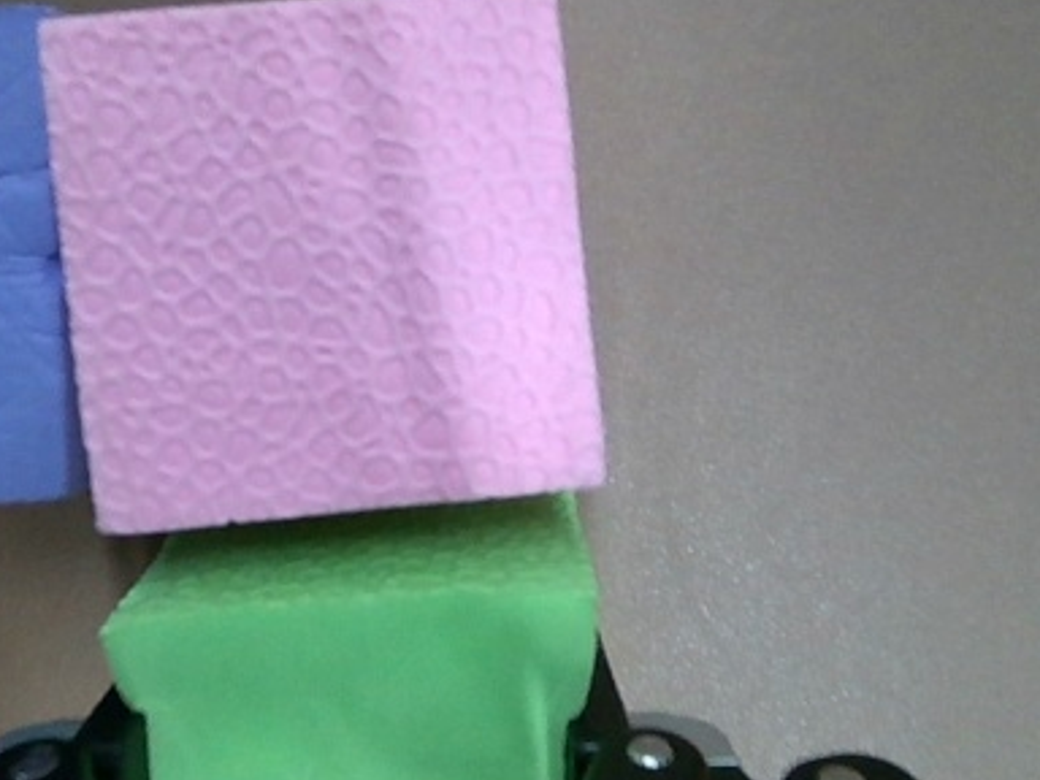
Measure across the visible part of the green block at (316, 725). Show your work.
True span ≈ 5.1 cm
Endpoints: (151, 741), (579, 702)
Span in pixels = √((579 − 151)² + (741 − 702)²) = 430 px
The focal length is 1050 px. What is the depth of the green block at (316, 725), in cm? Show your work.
Distance from the camera = focal length × true span / span in pixels = 1050 × 5.1 / 430 = 12.5 cm
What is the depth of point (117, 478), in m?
0.122
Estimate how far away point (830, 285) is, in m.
0.182
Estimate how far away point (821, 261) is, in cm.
18.2
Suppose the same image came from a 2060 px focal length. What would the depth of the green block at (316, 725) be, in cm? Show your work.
Distance from the camera = focal length × true span / span in pixels = 2060 × 5.1 / 430 = 24.4 cm
